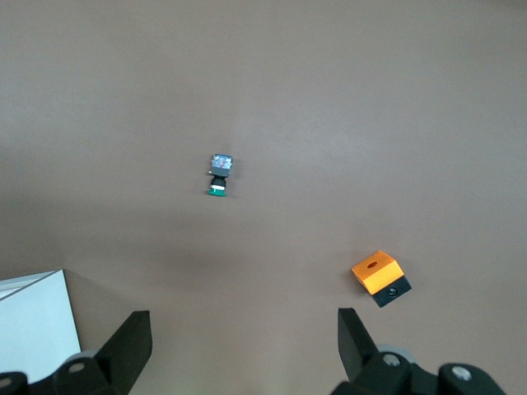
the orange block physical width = 7.4 centimetres.
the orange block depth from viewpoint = 58.8 centimetres.
